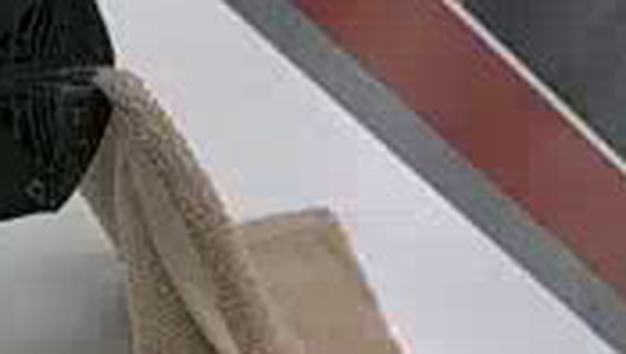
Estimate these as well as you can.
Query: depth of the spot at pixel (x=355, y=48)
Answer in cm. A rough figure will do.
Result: 234 centimeters
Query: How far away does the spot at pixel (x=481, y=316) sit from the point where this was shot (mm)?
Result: 509 millimeters
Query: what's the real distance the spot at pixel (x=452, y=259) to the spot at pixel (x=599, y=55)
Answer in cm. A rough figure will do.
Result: 382 centimeters
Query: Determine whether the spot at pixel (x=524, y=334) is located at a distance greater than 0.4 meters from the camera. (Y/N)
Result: Y
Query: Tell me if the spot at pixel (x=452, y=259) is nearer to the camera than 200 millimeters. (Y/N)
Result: N
